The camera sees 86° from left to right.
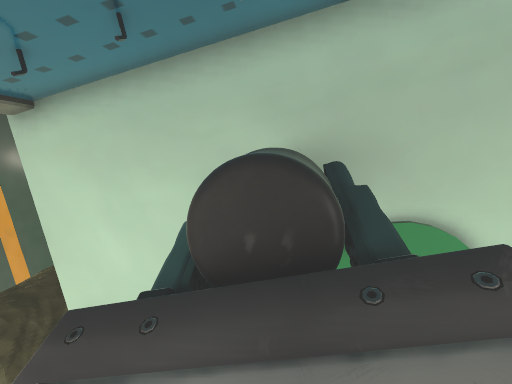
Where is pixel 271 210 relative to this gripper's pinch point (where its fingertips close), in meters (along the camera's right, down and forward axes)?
(-0.006, 0.006, -0.071)

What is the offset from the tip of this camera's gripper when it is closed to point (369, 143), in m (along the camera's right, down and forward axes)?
(0.114, -0.053, 0.148)

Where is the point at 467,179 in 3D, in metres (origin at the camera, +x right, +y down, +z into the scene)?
(0.225, -0.013, 0.291)

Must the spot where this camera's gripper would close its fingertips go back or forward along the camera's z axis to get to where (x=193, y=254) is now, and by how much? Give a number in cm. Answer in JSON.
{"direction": "back", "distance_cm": 6.4}

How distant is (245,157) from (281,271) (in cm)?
3.7

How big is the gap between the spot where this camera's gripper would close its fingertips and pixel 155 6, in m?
0.191

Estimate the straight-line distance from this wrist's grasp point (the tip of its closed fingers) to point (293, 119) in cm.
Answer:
17.9

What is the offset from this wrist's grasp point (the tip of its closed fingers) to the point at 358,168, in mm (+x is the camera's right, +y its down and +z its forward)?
(104, -26, 153)

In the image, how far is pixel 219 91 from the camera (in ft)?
1.040

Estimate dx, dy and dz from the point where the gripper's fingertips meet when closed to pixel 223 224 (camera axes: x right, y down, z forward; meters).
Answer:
(-0.021, 0.011, -0.068)

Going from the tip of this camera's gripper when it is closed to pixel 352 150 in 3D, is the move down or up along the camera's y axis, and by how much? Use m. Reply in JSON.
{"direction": "up", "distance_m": 0.046}

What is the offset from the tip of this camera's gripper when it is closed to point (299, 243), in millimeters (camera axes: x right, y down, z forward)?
(2, 16, -71)

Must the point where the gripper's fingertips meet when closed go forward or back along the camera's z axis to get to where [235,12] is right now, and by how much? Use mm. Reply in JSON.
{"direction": "forward", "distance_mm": 106}

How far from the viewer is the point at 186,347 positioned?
0.056 metres

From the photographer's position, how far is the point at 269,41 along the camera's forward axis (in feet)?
0.988

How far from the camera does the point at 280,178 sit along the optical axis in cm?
8.0

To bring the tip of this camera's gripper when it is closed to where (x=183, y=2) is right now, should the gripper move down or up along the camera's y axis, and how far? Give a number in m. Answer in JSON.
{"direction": "up", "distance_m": 0.157}

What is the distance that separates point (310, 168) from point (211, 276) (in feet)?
0.152

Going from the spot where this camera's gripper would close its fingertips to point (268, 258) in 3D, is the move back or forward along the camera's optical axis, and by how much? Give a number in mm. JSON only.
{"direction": "back", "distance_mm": 69}

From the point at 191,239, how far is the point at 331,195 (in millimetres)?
46
